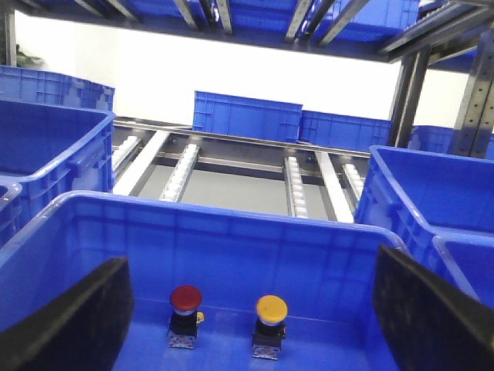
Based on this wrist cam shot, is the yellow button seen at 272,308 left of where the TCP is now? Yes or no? No.
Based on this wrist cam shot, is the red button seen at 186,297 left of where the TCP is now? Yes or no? Yes.
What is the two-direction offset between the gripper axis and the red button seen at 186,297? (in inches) left 3 / down 9
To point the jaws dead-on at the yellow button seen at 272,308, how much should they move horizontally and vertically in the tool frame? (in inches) right 1 / down 9
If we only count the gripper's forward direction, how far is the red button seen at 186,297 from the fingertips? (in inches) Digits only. 11
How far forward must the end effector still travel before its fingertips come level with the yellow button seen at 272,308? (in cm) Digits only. 28
